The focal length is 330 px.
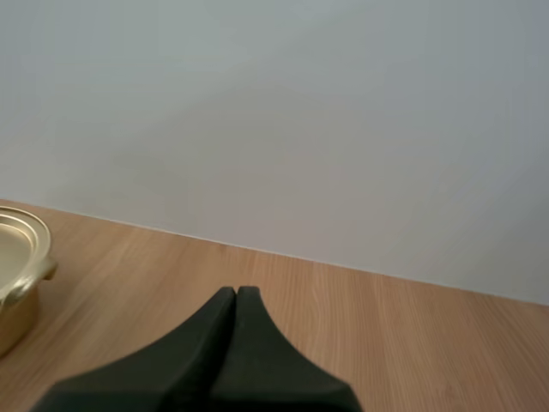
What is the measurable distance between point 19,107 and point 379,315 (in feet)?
1.703

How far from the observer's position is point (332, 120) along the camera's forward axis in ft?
1.217

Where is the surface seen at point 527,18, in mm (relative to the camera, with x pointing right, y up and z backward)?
(230, 175, -303)

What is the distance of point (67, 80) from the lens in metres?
0.392

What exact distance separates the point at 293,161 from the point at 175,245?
201 mm

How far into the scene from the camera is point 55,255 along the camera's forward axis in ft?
1.340

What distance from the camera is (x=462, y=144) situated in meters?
0.364

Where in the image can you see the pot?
[19, 278]

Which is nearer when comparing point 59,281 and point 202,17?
point 202,17

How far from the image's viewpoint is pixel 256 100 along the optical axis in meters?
0.372

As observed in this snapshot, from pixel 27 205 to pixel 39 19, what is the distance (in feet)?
0.868

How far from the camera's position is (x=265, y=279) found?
423mm

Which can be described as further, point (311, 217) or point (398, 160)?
point (311, 217)

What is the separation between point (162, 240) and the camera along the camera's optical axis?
1.519ft

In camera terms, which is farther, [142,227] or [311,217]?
[142,227]

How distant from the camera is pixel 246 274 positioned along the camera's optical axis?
0.428 meters

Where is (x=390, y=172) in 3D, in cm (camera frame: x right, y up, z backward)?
(13.4, 4.3, -39.1)

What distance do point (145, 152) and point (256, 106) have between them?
0.159m
